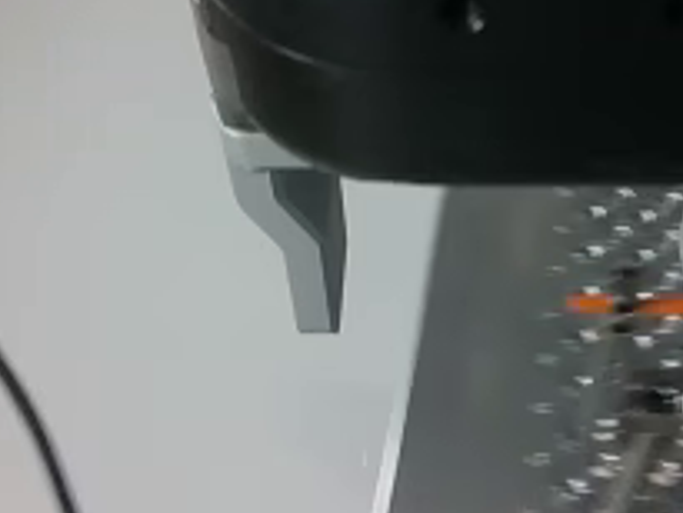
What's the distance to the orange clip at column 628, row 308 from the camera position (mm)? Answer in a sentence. It's about 187 millimeters away.
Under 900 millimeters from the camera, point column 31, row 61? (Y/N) Y.
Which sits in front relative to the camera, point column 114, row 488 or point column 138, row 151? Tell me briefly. Point column 114, row 488, by the look of it.
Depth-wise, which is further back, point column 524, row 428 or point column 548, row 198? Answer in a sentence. I think point column 548, row 198.
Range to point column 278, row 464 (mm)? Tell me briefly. 364 millimeters, roughly.
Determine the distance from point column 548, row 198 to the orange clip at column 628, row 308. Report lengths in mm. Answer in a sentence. My estimate is 225 millimeters.
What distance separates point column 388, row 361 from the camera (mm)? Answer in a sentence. The camera is 380 millimeters from point column 388, row 361.
